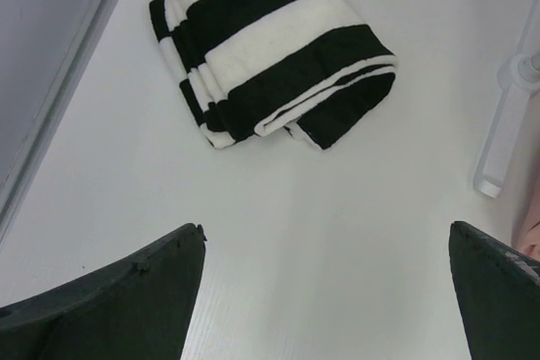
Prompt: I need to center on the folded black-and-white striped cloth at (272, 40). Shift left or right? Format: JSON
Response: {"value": "left"}

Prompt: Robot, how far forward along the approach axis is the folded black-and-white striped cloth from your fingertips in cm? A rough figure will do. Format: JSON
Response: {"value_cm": 34}

